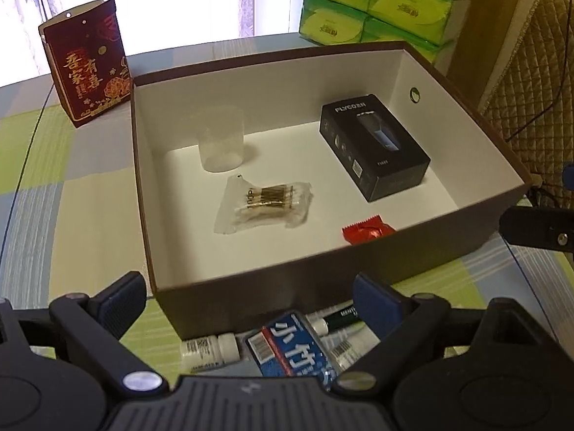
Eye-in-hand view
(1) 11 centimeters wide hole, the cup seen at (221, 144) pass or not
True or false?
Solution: true
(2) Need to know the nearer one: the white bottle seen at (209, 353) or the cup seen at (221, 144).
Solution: the white bottle
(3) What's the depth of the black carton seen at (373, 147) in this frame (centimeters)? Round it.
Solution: 39 centimeters
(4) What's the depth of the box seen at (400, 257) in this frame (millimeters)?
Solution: 278 millimeters
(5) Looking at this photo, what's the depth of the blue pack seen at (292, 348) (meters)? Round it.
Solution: 0.26 meters
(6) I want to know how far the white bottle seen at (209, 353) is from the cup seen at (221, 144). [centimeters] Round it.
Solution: 22 centimeters
